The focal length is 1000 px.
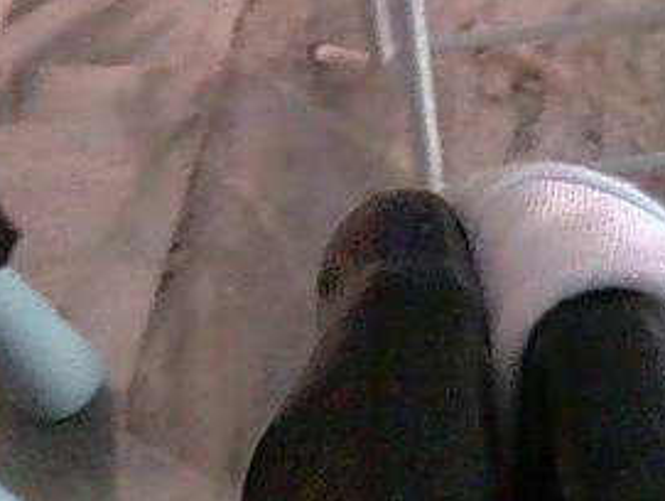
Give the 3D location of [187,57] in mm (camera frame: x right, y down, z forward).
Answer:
(-187, -253, 1312)

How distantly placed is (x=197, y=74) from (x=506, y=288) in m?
1.244

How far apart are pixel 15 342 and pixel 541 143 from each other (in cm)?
57.3

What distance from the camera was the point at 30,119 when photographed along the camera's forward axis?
50.39 inches

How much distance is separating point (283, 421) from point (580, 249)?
1.01 inches

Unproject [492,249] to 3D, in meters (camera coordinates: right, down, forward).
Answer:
(0.013, 0.000, 0.081)

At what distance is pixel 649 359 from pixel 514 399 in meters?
0.010

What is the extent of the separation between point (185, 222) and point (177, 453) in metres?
0.281

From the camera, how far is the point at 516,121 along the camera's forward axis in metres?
1.113

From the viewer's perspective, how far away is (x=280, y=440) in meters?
0.066

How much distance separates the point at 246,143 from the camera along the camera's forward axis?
118.3 centimetres

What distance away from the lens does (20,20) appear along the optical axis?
1.433m

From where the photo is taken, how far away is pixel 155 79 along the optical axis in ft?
4.235

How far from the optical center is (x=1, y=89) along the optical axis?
1334 mm

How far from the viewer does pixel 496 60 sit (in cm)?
119.1

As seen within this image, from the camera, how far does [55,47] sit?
137.4 centimetres

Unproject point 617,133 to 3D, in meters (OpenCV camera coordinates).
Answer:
(0.314, -0.128, 1.073)
